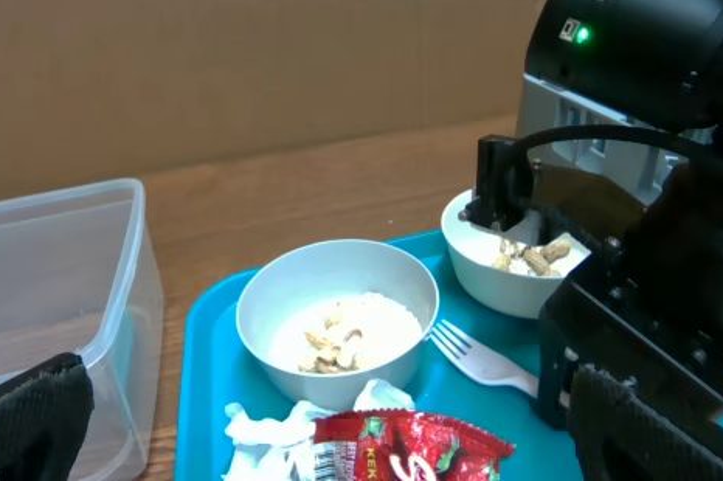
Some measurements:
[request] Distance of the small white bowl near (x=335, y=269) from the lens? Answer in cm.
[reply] The small white bowl near (x=335, y=269) sits about 35.6 cm away.
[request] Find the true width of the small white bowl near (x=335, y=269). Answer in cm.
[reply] It's about 11.7 cm across.
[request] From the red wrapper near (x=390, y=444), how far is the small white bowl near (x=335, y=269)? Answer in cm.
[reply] It's about 17.2 cm.
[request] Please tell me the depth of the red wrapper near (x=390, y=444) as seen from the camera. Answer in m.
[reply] Around 0.192 m.
